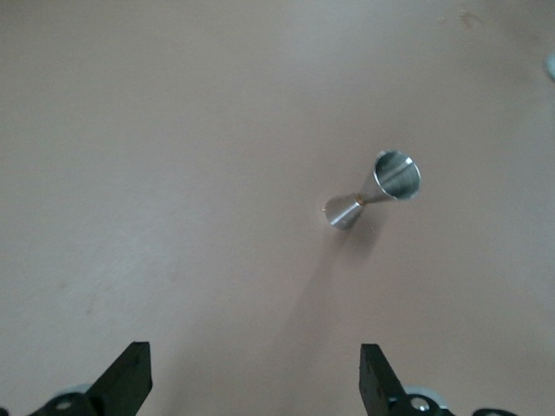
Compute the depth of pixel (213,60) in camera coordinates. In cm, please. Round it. Maybe 43 cm.
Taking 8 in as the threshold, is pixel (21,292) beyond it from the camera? Yes
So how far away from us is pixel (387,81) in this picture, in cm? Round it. Around 51 cm.
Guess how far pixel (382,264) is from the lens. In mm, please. Close to 409 mm.
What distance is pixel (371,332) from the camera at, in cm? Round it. Somewhere near 38 cm.
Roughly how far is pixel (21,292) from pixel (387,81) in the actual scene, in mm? Looks like 496 mm.
